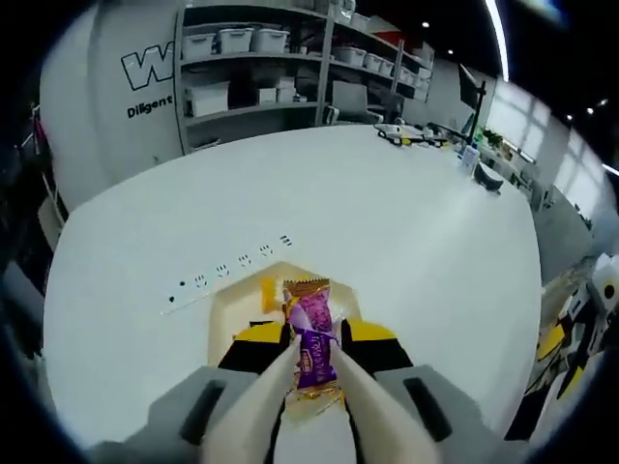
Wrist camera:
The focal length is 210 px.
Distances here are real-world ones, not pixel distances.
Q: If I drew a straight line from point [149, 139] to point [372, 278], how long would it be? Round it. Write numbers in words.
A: two hundred forty-four centimetres
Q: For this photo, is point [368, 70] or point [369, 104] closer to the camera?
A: point [368, 70]
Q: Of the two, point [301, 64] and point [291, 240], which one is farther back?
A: point [301, 64]
